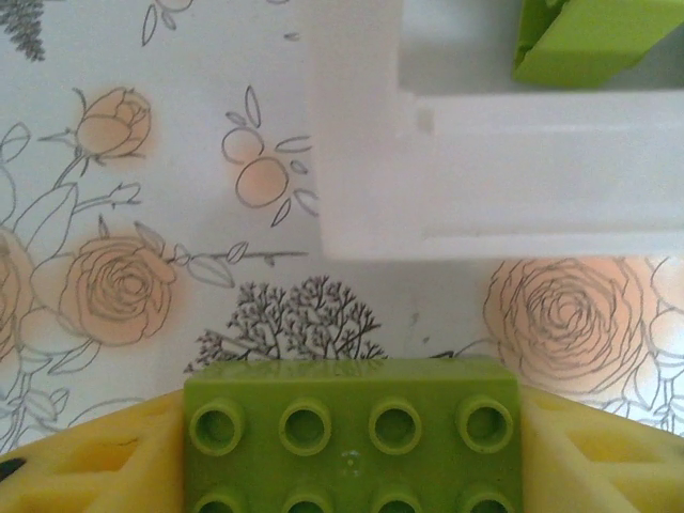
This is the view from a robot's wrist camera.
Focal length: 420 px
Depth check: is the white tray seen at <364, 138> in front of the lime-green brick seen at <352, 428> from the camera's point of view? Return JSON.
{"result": true}
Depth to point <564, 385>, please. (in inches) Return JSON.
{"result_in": 3.7}
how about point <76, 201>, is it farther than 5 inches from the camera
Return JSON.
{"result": false}
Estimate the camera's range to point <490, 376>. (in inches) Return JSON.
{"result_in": 3.0}
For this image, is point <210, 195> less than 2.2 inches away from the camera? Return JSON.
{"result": false}
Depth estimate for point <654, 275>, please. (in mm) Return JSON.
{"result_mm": 95}
